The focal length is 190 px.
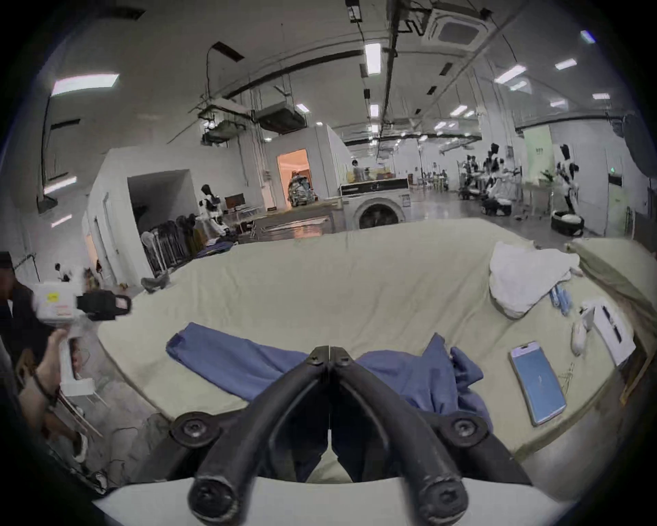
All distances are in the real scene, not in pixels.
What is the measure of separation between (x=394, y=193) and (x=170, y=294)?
5.479 feet

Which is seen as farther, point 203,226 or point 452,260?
point 203,226

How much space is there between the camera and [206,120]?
12.659 ft

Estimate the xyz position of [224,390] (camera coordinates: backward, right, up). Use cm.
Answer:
(-27.5, -19.2, -23.4)

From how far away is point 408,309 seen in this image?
40.4 centimetres

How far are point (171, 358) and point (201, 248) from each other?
5102mm

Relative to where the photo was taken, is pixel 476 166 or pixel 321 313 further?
pixel 476 166

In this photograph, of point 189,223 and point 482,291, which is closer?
point 482,291

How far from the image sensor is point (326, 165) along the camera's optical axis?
6.025m

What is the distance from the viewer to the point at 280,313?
19.17 inches

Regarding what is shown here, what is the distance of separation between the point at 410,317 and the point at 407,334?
0.049 m

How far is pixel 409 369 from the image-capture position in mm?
249

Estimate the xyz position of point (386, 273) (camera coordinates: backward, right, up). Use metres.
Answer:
(-0.577, 0.177, -0.030)

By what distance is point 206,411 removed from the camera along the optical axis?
0.753 ft

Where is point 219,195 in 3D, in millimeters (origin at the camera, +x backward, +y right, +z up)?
(-5061, -3307, 2059)

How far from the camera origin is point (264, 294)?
59.3 cm

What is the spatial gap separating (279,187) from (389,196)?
5970 millimetres

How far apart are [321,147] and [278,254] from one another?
20.296 feet

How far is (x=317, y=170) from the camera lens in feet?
20.199

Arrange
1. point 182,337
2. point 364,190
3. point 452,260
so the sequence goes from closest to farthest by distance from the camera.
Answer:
point 182,337, point 452,260, point 364,190

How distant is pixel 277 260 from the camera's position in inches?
34.47

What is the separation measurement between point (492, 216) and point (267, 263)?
14.402 ft

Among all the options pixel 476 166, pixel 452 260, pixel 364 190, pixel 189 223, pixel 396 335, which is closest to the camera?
pixel 396 335
